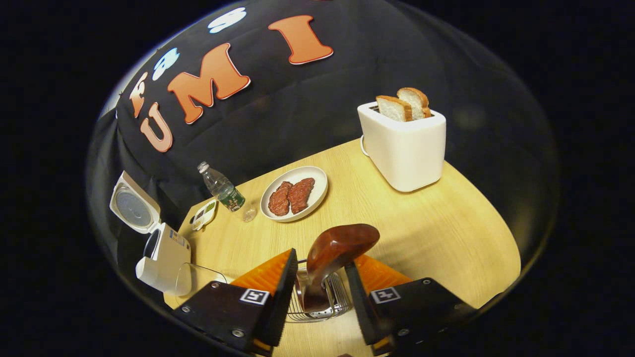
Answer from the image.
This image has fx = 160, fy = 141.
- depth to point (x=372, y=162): 45.0 centimetres
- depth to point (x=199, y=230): 51.0 centimetres
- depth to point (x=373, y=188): 37.0 centimetres
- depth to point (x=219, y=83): 41.8 centimetres
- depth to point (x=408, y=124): 21.9 centimetres
